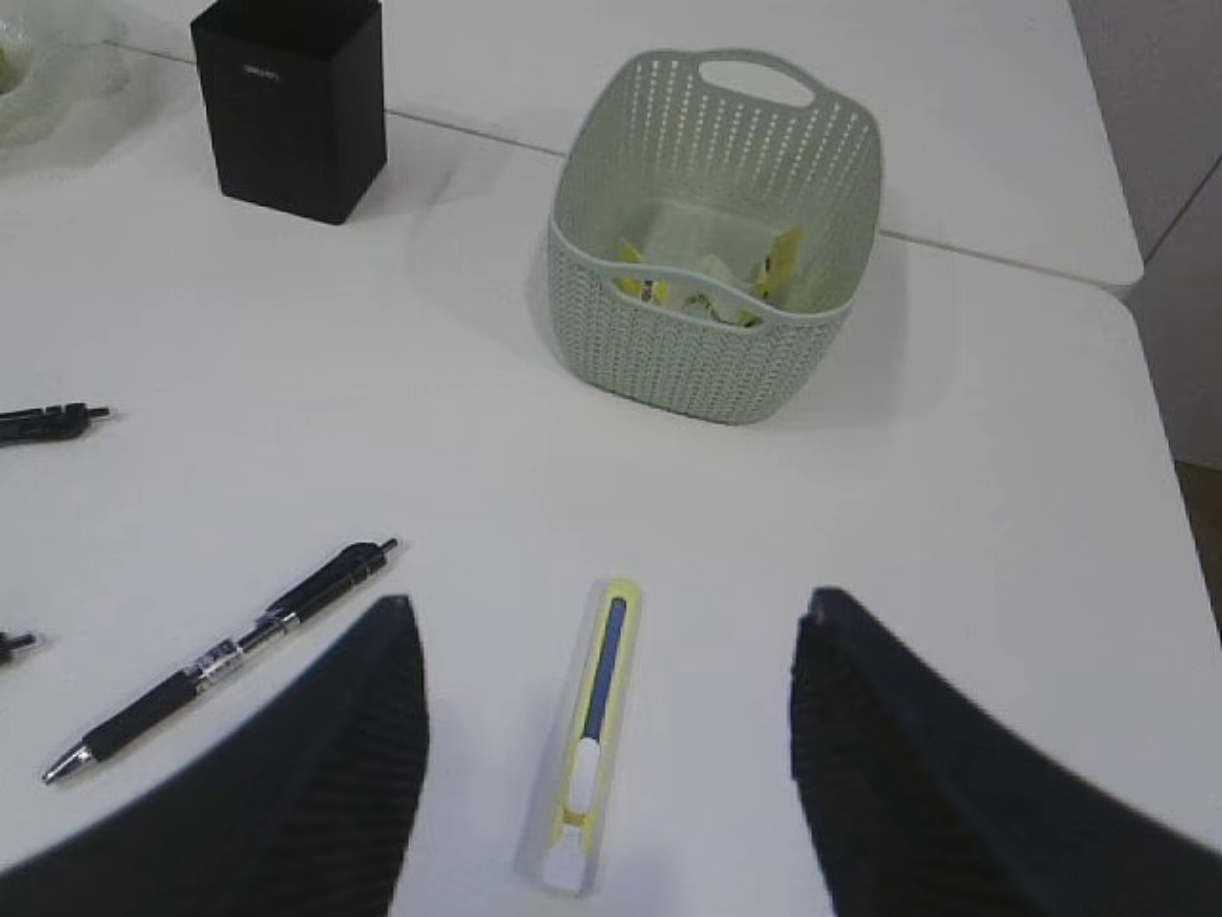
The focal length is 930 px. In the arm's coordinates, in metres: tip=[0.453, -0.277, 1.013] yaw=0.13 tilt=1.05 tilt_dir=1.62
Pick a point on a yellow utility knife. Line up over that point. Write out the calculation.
Yellow utility knife: pixel (579, 807)
Where the gripper would land: (499, 914)
Gap right in the picture ≈ 0.025 m
Gap up in the picture ≈ 0.033 m
Picture right, in the arm's axes = (cos(yaw), sin(yaw)) = (cos(0.13), sin(0.13)) = (0.992, 0.130)
Picture up, in the arm's axes = (-sin(yaw), cos(yaw)) = (-0.130, 0.992)
Move = gap right × picture right + gap up × picture up = 0.025 × (0.992, 0.130) + 0.033 × (-0.130, 0.992) = (0.021, 0.036) m
Target = tip + move = (0.453, -0.277) + (0.021, 0.036) = (0.474, -0.241) m
Distance to move = √(0.021² + 0.036²) = 0.042 m
Lined up already (within 0.02 m)? 0.042 ≥ 0.02, so no
